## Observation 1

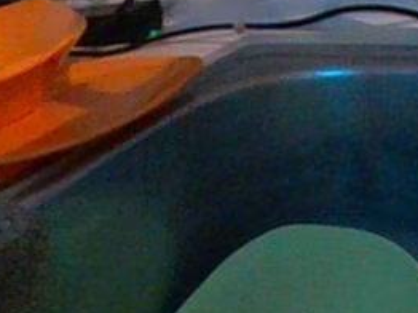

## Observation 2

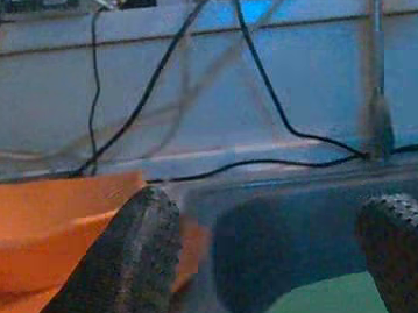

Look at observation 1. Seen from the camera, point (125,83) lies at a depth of 52.5cm.
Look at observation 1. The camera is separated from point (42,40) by 53.4cm.
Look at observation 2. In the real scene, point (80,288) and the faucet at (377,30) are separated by 60.6cm, point to point.
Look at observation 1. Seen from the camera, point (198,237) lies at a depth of 50.6cm.
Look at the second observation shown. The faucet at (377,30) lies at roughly 59.9cm from the camera.
